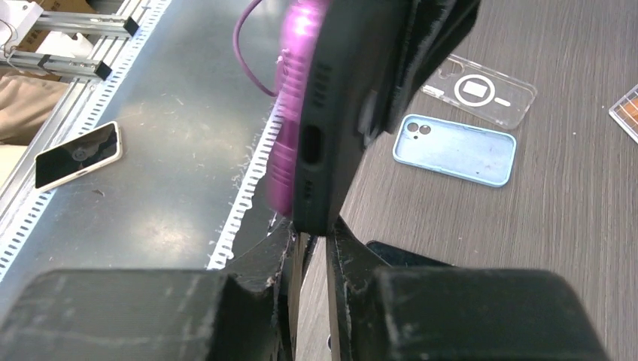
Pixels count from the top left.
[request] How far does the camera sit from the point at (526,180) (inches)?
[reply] 16.4 in or so.
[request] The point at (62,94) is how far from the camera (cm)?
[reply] Maybe 65.6 cm.
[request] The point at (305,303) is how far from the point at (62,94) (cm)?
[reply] I'd say 65.2 cm.
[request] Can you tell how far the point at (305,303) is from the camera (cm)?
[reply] About 41.4 cm.
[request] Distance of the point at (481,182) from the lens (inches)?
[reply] Roughly 16.7 in from the viewpoint.
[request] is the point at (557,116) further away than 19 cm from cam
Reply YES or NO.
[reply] YES.
